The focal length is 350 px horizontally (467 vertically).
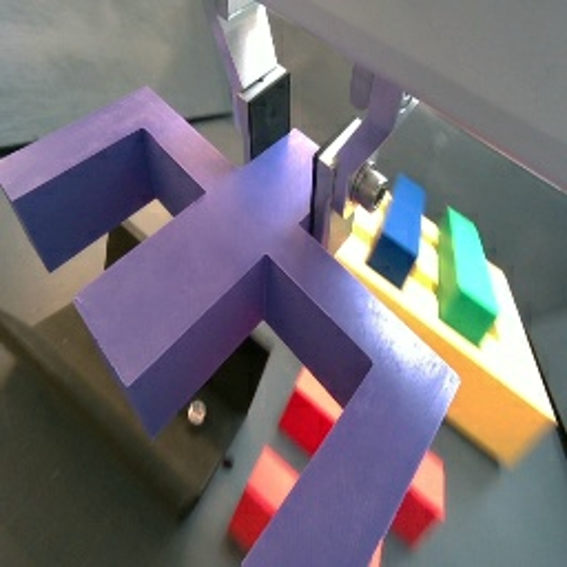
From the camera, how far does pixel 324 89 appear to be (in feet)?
1.842

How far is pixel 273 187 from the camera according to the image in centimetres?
12.8

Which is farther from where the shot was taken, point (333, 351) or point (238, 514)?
point (238, 514)

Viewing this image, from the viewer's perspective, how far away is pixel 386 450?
8.5cm

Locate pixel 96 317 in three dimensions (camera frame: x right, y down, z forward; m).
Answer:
(-0.050, 0.007, 0.096)

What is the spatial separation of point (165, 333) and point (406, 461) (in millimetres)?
67

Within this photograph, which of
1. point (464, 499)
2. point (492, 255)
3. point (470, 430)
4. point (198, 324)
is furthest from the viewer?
point (492, 255)

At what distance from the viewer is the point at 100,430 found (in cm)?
14.2

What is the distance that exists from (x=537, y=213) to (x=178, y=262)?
570mm

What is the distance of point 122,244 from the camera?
216mm

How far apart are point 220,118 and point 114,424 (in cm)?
50.8

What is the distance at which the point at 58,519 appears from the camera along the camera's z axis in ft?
0.491

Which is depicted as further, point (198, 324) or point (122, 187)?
point (122, 187)

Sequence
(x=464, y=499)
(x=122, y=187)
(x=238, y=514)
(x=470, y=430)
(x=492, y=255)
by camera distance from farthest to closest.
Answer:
(x=492, y=255)
(x=470, y=430)
(x=464, y=499)
(x=238, y=514)
(x=122, y=187)

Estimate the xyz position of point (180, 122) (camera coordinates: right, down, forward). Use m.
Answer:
(-0.040, -0.050, 0.144)

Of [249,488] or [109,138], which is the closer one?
[109,138]

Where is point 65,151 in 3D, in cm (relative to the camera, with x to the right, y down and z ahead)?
(-8.0, -3.7, 12.9)

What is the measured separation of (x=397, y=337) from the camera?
0.100 meters

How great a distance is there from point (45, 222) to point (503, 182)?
575 millimetres

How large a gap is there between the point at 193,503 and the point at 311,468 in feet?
0.353

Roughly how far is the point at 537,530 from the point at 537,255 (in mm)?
350

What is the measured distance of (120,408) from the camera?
0.610 ft

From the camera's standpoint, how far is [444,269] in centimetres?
34.9
